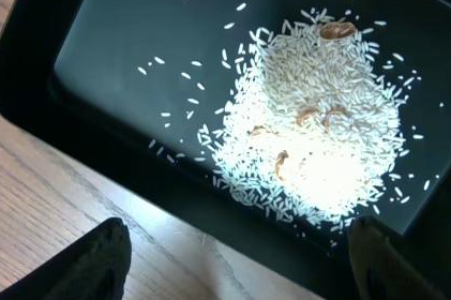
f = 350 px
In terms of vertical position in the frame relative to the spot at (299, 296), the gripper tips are further up.
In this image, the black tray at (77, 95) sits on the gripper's left.
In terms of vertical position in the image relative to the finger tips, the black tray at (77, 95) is further up.
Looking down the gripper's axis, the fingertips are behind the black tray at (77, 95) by 13 centimetres.
